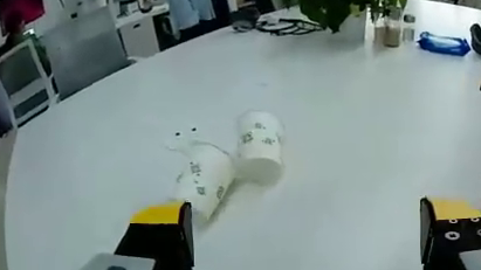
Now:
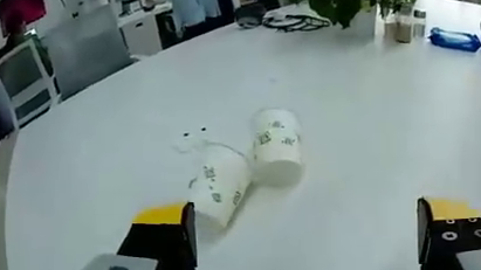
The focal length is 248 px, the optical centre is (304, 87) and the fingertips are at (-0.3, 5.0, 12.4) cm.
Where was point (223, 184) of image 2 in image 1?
[207, 180]
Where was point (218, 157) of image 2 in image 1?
[205, 155]
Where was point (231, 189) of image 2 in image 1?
[214, 184]
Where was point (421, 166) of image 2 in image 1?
[404, 168]
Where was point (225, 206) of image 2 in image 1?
[209, 199]
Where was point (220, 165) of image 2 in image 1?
[206, 162]
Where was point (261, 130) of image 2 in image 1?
[244, 130]
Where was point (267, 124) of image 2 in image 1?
[250, 125]
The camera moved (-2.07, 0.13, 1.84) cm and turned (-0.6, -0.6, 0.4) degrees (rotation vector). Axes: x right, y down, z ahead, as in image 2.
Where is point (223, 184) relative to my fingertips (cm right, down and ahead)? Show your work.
Match in image 1: (207, 180)
Lens distortion: too large to triangulate
Depth ~ 23.5 cm
Right of the camera ~ -8.5 cm
Down from the camera ~ 10.2 cm
Offset = (right, down, depth) - fingertips = (-8.5, 10.2, 23.5) - (-0.3, 5.0, 12.4) = (-8.2, 5.2, 11.1) cm
Between the fingers? no
